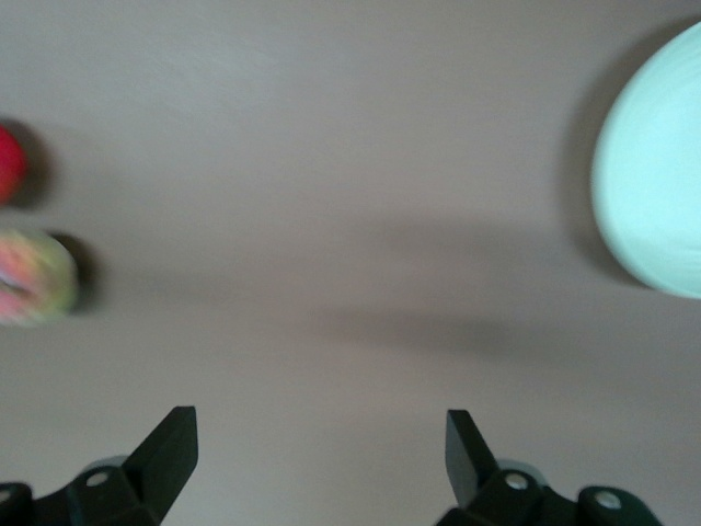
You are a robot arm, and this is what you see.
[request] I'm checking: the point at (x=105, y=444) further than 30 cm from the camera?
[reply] yes
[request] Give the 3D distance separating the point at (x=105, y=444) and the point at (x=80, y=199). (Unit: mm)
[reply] 258 mm
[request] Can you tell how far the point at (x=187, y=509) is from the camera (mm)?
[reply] 461 mm
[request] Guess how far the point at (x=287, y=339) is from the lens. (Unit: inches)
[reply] 16.0 in
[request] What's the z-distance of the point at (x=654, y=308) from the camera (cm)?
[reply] 38.0 cm
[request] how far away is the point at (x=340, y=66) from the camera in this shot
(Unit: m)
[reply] 0.343 m
